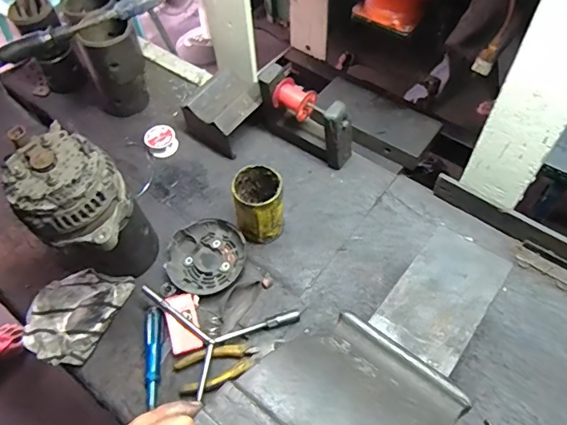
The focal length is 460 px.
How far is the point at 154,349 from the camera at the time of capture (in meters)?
0.652

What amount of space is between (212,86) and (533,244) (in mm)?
611

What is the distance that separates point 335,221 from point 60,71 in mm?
664

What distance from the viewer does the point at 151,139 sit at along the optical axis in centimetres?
87.5

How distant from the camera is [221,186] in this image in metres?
0.837

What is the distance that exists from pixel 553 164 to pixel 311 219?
35.30 inches

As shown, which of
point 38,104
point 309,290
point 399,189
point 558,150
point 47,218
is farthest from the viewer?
point 558,150

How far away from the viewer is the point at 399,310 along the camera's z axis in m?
0.530

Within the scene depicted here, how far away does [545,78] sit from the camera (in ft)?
2.165

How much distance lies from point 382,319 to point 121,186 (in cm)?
38.4

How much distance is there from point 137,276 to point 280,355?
15.96 inches

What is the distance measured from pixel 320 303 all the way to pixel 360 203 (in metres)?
0.199

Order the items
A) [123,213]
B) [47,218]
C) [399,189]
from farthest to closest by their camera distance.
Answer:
[399,189], [123,213], [47,218]

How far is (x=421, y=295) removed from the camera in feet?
1.769

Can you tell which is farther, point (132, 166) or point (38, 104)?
point (38, 104)

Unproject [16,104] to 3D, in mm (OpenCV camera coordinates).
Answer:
(-585, -237, 1010)

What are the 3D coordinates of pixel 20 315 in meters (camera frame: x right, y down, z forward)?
(-0.408, 0.159, 0.715)

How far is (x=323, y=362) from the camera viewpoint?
41.2 centimetres

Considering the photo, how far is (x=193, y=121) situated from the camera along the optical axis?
84.8 cm

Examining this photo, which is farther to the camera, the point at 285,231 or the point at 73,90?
the point at 73,90

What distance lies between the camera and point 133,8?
732 millimetres

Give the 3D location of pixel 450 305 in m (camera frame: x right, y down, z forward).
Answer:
(0.192, 0.107, 0.529)

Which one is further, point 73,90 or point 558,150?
point 558,150
